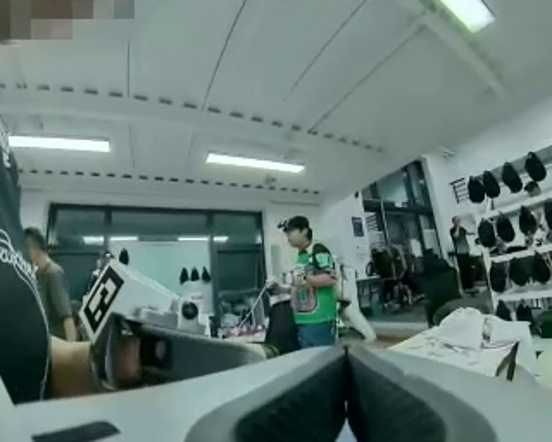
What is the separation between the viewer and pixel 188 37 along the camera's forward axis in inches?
68.09

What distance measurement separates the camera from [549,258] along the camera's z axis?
129.0 centimetres

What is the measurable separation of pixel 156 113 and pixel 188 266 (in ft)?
8.295

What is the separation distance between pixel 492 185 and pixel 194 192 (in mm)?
4072

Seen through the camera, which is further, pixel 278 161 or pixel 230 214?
pixel 230 214

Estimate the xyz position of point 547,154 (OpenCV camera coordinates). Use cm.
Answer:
(212.1, -55.9, 132.3)

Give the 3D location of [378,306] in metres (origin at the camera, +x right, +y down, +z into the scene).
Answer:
(1.984, 1.735, 4.756)

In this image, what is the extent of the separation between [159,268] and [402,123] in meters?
4.074

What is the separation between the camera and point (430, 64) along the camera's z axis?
1898 mm

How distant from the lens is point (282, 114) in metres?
2.706

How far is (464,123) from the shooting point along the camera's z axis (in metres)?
2.455

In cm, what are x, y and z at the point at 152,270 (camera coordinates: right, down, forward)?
(-192.4, 74.3, 402.6)

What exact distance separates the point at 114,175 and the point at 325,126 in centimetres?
305.8

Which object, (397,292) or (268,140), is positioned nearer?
(268,140)

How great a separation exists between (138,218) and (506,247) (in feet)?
15.775

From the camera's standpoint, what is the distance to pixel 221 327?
4.092 meters

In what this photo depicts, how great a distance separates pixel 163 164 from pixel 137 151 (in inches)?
18.28

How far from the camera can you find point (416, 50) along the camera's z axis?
1.780 metres

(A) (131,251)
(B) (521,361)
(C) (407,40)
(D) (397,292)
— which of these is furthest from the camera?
(D) (397,292)

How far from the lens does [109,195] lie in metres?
3.875

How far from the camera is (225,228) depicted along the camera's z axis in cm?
458.9

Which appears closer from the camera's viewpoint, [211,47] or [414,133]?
[211,47]

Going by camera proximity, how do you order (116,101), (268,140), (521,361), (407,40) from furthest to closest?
(268,140) > (116,101) > (407,40) > (521,361)
